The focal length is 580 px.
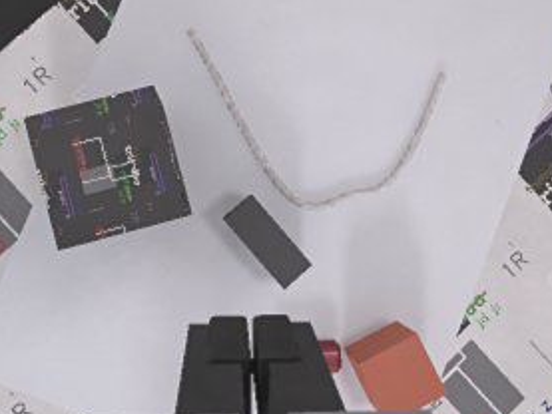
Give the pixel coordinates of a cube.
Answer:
(395,369)

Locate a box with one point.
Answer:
(268, 241)

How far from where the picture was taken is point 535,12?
0.440 meters

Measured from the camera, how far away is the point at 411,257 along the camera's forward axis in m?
0.430

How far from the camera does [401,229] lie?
429mm

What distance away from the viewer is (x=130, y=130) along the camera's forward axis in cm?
34.1

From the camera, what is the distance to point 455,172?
43.3cm
